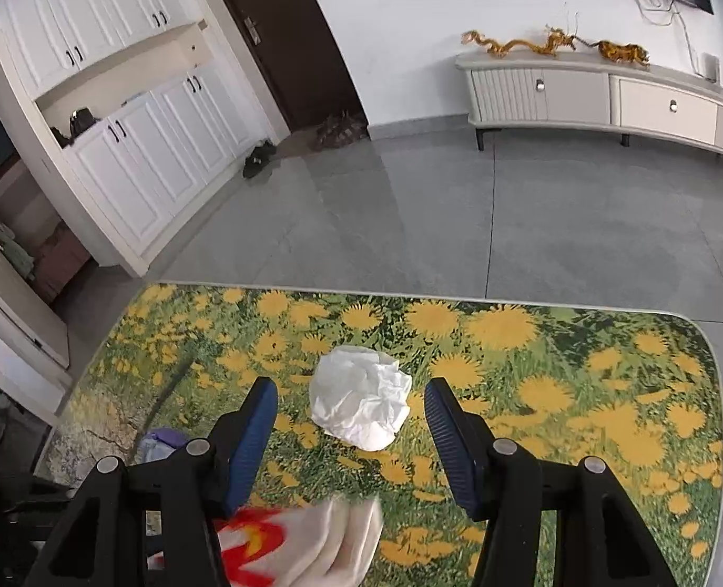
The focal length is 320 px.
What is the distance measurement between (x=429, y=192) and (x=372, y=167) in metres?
0.430

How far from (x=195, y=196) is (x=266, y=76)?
46.01 inches

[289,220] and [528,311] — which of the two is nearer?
[528,311]

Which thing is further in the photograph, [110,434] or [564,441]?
[110,434]

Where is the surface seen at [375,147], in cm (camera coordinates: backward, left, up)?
(-164.0, -8.2, 79.7)

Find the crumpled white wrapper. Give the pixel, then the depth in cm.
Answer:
[362, 397], 15.1 cm

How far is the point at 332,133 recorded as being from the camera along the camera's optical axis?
1.808 metres

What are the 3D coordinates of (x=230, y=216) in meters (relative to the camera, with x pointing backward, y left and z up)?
(-1.690, 0.735, 0.441)

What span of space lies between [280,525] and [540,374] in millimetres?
148

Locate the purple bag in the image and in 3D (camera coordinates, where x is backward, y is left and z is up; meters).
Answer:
[162, 441], at (-0.160, 0.125, -0.093)

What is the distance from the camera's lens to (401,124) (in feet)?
5.210

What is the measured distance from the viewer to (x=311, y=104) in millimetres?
2204

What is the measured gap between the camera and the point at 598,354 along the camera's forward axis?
139 millimetres

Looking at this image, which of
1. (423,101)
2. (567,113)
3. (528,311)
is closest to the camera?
(528,311)

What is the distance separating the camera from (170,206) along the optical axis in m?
1.759

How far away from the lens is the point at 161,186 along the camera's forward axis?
1678 mm

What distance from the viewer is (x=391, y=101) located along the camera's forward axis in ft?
4.962

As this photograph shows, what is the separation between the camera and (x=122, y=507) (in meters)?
0.047

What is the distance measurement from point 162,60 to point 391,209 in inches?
86.56
